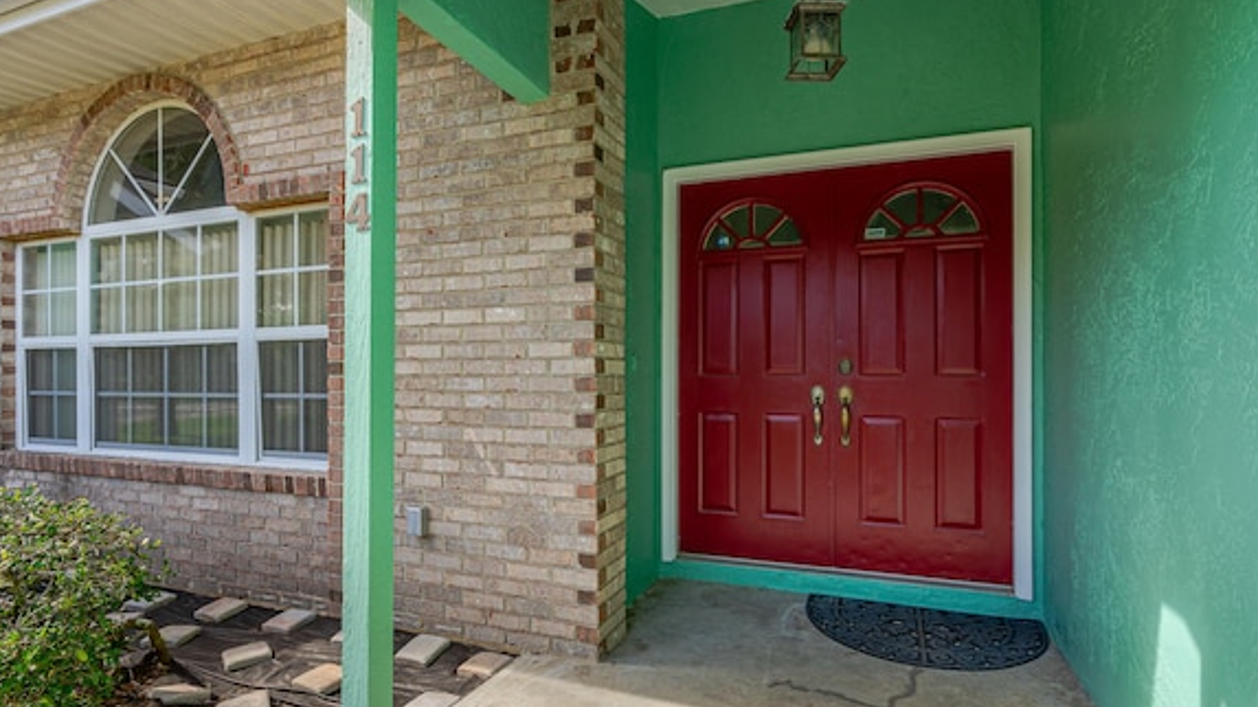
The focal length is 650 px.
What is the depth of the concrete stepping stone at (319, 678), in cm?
251.0
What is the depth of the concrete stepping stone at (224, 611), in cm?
320.1
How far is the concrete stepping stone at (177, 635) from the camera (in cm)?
292.0
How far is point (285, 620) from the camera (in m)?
3.06
